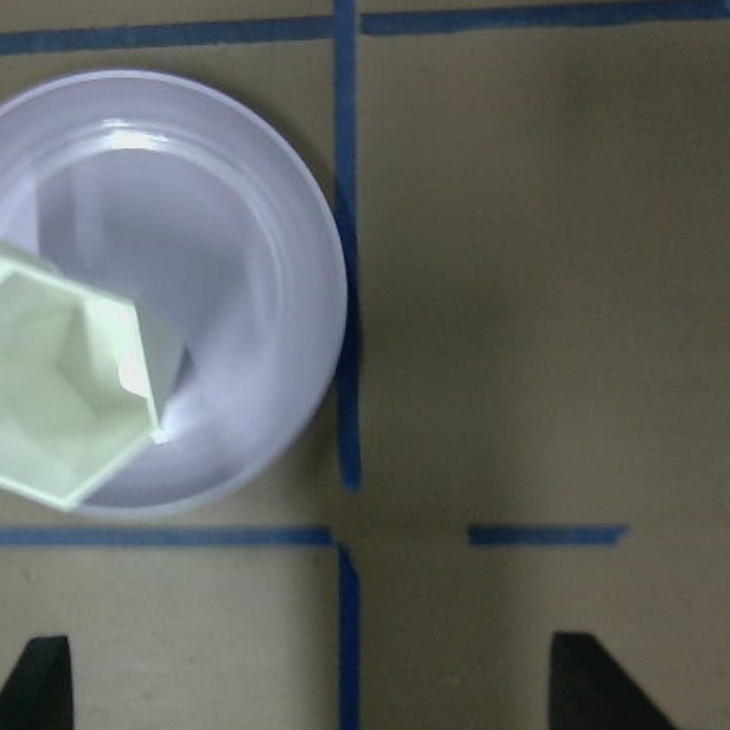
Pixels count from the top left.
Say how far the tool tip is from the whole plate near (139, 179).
Something like 25.2 centimetres.
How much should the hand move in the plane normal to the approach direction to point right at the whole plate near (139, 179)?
The gripper should go 6.5 centimetres to the left and 12.1 centimetres up.
